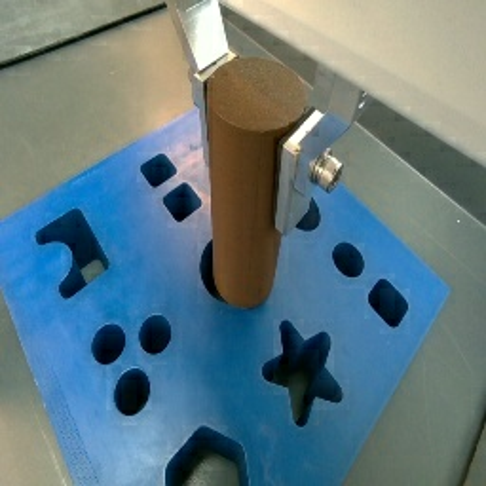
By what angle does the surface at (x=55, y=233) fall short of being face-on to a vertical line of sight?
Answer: ~86 degrees.
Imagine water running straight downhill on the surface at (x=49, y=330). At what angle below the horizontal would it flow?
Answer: ~1 degree.
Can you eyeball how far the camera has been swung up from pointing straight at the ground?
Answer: ~37 degrees.
